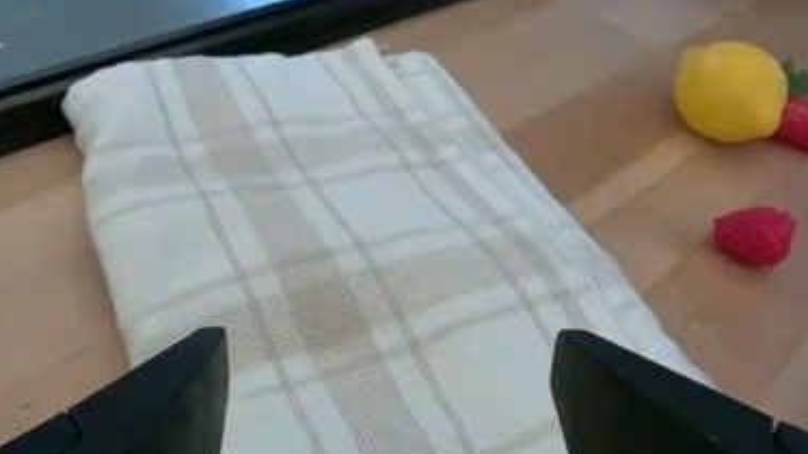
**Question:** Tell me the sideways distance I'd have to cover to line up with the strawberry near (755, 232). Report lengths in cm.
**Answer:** right 16.2 centimeters

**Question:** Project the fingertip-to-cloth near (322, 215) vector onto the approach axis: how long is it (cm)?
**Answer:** about 14.0 centimeters

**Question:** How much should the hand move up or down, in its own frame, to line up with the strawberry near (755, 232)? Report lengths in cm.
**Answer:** down 3.5 centimeters

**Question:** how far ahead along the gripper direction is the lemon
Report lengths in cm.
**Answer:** about 23.1 centimeters

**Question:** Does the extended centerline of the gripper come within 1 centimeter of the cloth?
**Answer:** no

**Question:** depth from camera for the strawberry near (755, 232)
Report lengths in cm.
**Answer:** about 27.2 centimeters

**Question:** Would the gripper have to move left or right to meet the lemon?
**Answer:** right

